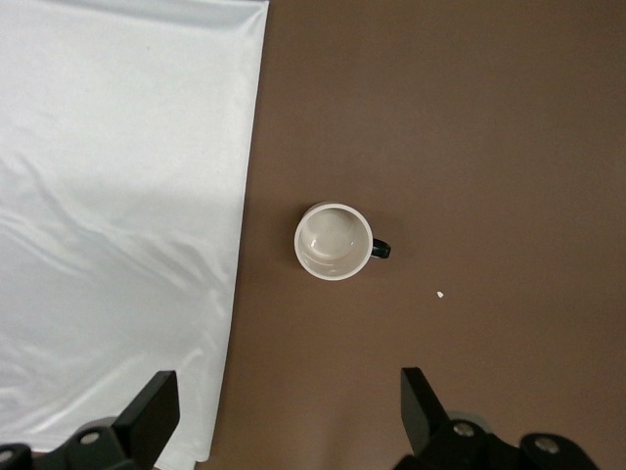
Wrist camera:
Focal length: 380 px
Input: how should the end effector move to reach the white mug, relative to itself
Use cm.
Output: 4.4 cm to the right, 0.5 cm up and 37.7 cm forward from the fingertips.
